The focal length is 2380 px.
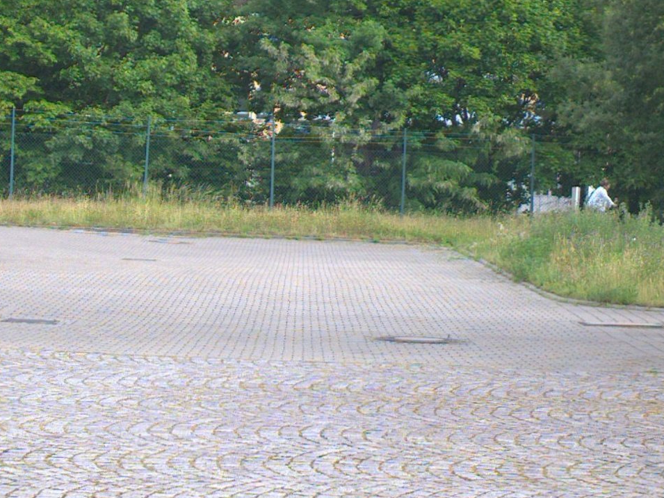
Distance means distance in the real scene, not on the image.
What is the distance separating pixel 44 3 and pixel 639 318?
145 ft

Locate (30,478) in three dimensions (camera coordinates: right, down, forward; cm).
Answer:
(-139, 105, 1100)

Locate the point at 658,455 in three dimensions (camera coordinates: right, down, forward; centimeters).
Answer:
(174, 109, 1274)

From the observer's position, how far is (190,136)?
2666 inches

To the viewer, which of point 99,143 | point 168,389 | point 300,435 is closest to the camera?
point 300,435

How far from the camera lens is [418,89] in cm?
6616

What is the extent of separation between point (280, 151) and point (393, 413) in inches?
2094

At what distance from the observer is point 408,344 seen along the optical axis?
20.6m

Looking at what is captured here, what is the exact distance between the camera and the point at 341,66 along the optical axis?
66.2 meters

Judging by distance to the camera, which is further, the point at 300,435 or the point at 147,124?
the point at 147,124

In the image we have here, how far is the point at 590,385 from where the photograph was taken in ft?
55.5

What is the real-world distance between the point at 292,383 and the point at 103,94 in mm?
52677

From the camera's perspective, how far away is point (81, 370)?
16451mm

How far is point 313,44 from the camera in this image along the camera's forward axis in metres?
68.5

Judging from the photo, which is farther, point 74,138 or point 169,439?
point 74,138

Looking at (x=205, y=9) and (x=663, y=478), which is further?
(x=205, y=9)

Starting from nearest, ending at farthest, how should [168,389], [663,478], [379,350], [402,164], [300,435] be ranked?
[663,478]
[300,435]
[168,389]
[379,350]
[402,164]

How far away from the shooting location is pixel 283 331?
2213 cm

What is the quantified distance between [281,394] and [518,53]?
51361 mm

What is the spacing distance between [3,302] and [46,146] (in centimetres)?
4260

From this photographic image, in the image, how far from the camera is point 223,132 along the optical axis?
68.2m

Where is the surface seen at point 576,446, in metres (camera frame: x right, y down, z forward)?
(1.33, 1.07, 12.99)

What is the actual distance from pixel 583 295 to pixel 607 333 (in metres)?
5.18
